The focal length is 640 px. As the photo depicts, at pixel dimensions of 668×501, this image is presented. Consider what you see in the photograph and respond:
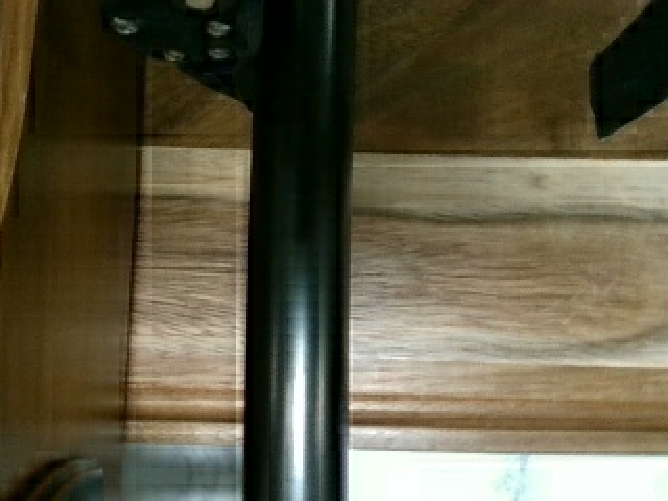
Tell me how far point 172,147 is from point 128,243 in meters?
0.032

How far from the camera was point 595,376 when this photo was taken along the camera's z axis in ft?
0.648

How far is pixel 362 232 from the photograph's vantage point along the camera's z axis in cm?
19.6

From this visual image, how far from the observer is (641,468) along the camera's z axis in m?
0.208

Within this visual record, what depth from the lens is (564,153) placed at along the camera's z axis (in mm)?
199

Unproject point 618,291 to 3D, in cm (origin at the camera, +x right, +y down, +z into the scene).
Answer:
(8.5, 1.2, 19.8)

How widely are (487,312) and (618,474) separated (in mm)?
69

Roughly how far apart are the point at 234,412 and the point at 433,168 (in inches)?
3.73

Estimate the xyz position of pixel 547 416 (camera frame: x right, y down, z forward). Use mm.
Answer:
(64, 50, 198)

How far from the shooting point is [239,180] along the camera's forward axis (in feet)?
0.638

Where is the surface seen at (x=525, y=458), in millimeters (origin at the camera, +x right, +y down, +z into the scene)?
(60, 65, 207)

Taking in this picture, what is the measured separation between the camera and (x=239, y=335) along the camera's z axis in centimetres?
19.2

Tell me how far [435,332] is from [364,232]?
0.121 feet

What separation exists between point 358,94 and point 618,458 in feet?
0.457

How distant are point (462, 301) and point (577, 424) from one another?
50mm

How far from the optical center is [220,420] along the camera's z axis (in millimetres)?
191

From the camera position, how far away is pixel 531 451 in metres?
0.199

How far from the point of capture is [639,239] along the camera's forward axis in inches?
7.83
